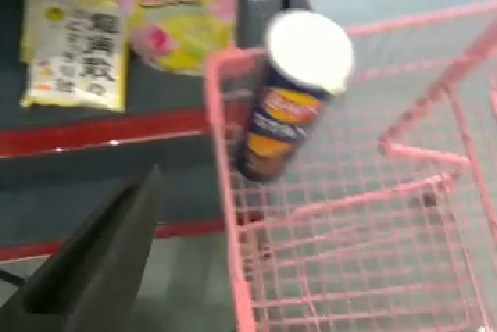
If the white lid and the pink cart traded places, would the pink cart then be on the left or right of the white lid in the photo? left
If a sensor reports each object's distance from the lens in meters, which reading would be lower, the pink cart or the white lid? the white lid
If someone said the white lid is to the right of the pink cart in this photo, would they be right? no
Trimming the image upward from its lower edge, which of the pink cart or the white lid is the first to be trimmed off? the pink cart
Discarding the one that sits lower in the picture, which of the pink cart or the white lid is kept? the white lid
